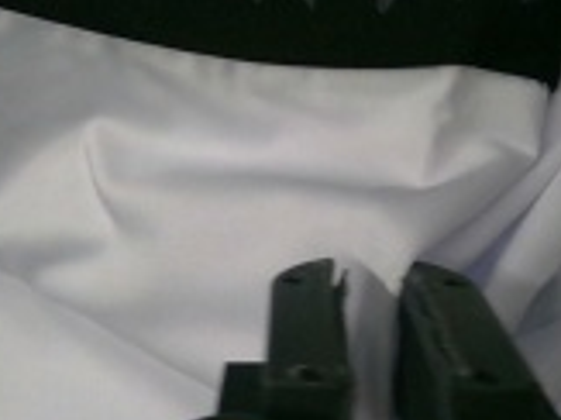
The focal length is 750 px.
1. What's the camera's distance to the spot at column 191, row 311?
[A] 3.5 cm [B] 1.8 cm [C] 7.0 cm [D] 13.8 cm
[D]
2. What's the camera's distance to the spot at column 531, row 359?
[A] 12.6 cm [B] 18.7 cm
[A]
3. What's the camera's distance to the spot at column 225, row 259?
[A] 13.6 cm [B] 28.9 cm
[A]
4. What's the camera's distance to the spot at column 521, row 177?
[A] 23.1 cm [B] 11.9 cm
[B]
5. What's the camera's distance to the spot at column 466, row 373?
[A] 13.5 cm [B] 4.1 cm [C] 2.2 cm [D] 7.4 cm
[D]
